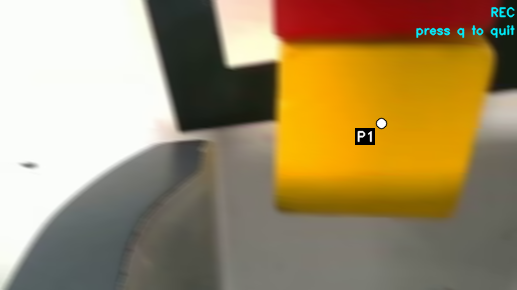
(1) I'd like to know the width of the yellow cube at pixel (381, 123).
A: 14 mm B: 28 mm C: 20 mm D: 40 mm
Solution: D
